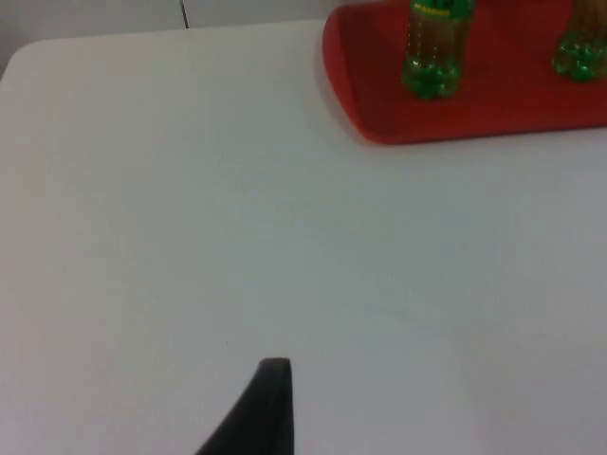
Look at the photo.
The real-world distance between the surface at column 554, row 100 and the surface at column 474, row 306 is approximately 28.0 centimetres.
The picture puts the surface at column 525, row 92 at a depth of 62.2 centimetres.
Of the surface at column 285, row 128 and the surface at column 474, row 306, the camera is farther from the surface at column 285, row 128.
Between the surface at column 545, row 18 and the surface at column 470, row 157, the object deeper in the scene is the surface at column 545, row 18.
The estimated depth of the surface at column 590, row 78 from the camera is 63.1 centimetres.
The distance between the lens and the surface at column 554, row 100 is 61.3 centimetres.
